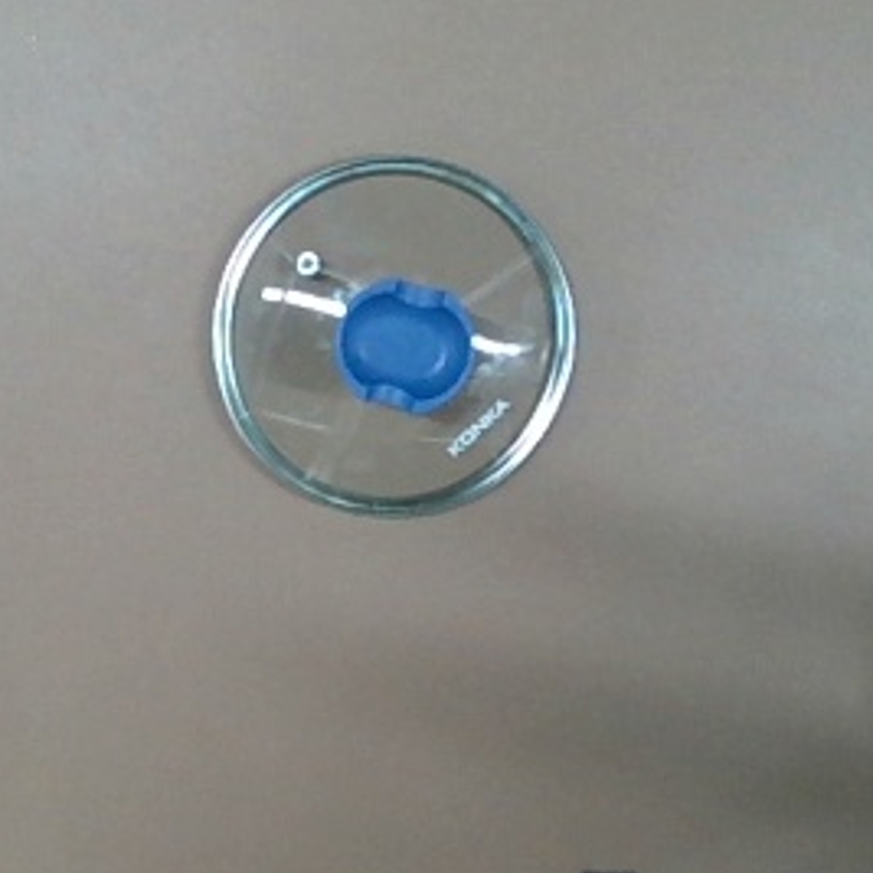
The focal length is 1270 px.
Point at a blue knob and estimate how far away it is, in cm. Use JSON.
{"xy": [400, 344], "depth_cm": 56.0}
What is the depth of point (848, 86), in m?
0.600
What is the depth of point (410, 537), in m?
0.632
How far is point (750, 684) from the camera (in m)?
0.645
